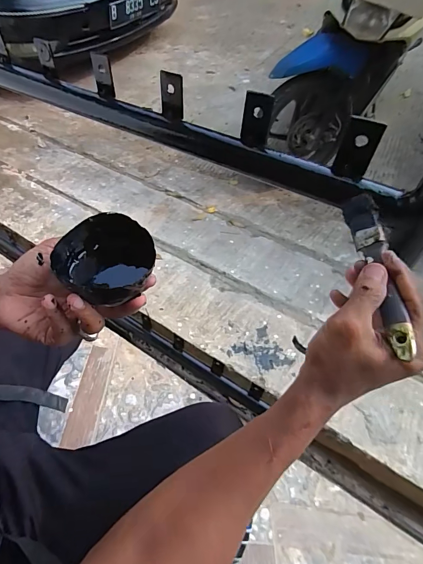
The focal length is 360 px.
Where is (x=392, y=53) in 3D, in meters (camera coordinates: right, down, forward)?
(0.613, -0.790, 1.269)

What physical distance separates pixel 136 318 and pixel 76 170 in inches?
36.47

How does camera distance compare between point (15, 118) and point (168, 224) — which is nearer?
point (168, 224)

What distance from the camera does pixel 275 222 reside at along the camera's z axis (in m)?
1.50

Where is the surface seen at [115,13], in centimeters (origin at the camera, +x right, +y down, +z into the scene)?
(-55.1, -154.6, 190.3)

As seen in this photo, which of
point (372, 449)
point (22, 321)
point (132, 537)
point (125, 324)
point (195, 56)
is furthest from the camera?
point (195, 56)

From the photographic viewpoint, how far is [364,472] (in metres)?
0.95

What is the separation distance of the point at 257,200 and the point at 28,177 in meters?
1.03

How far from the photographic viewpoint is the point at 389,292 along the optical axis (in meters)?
0.31

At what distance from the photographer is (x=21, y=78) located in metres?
0.54

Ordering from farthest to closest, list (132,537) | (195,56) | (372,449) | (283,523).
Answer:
(195,56) → (372,449) → (283,523) → (132,537)

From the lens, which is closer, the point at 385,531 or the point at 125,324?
the point at 385,531

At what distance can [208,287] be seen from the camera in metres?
1.21

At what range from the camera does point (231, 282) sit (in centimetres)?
124.0

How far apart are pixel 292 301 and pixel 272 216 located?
0.46 m

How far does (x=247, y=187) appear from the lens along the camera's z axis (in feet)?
5.40

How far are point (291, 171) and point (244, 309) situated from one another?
2.561ft

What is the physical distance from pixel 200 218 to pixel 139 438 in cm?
109.9

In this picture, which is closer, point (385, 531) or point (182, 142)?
point (182, 142)

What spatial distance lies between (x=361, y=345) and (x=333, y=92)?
4.799ft

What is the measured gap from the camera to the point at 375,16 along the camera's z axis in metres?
1.16

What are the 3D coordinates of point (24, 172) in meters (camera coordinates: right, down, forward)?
(-0.864, -0.509, 1.527)

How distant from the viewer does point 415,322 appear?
11.66 inches
